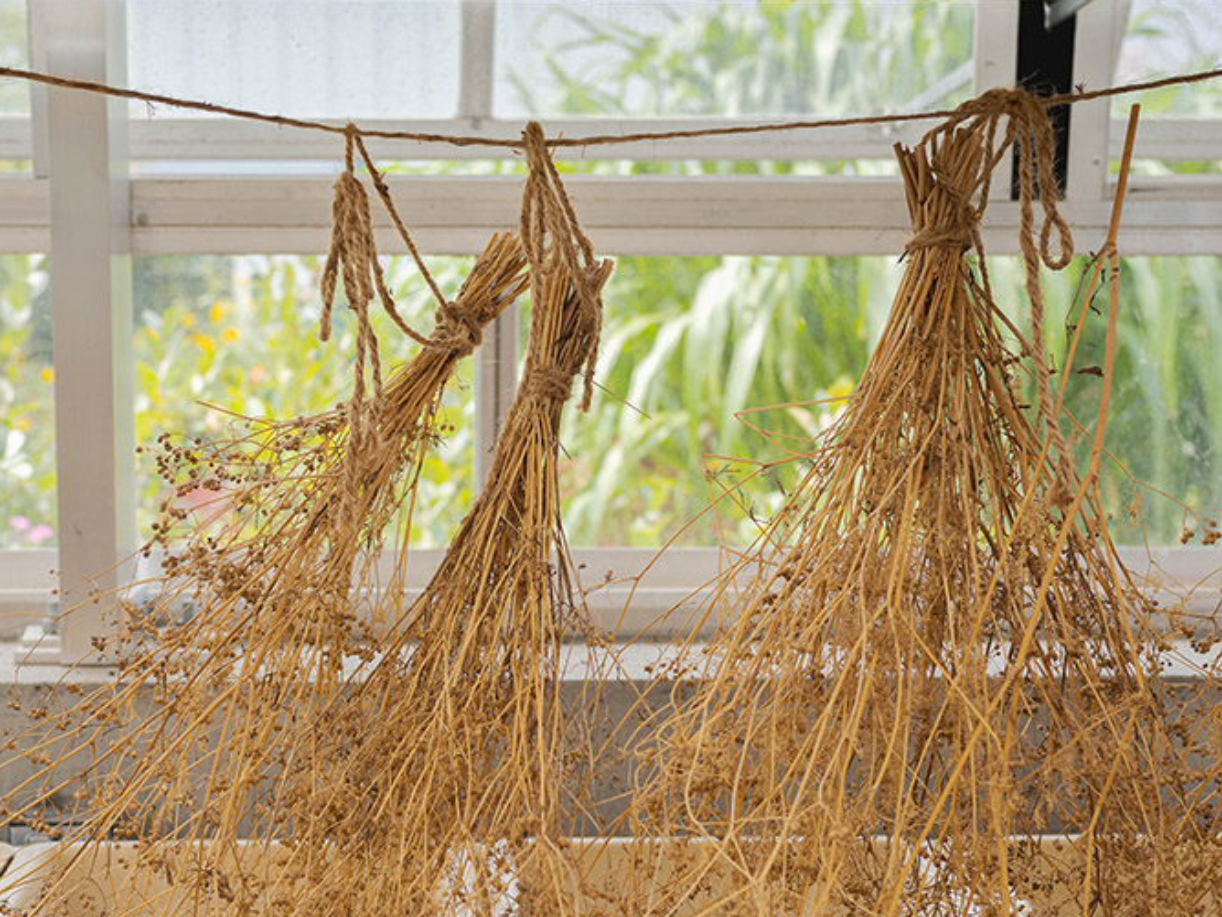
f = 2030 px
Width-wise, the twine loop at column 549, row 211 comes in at 0.03 m.
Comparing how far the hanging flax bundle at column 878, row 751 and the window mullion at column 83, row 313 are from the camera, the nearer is the hanging flax bundle.
